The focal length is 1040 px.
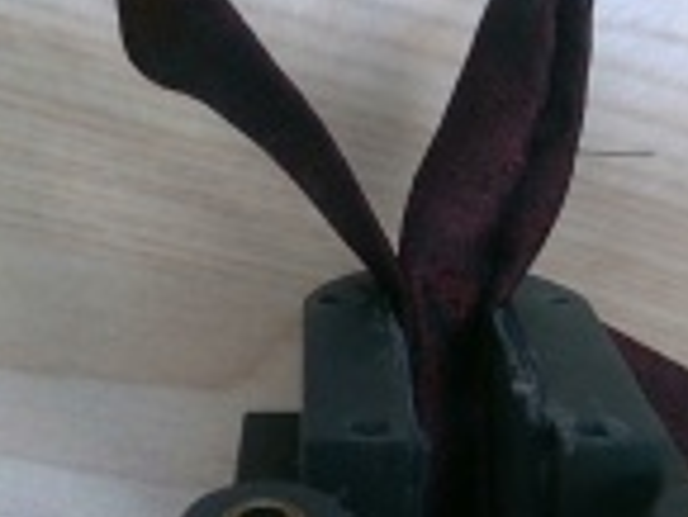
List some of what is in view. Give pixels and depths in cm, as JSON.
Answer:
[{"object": "dark maroon strap", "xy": [486, 144], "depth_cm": 10.1}]

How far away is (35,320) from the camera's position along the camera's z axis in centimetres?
13.7

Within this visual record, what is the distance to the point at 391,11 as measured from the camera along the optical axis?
13.2cm

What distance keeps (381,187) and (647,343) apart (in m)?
0.04

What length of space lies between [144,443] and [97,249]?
2.8 centimetres

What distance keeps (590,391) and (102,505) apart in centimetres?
8.4

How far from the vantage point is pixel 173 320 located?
0.452 feet

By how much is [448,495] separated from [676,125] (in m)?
0.07

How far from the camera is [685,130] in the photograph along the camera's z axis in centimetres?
13.7

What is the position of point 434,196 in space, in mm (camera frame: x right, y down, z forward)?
(9, -6, 102)

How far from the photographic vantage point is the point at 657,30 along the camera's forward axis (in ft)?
0.44

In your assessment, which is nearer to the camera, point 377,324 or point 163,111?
point 377,324

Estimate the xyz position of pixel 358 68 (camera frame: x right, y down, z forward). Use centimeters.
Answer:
(0.2, -2.4, 13.3)

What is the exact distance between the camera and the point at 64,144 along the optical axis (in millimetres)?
132

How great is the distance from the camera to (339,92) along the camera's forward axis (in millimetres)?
133

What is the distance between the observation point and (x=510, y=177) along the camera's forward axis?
0.333ft
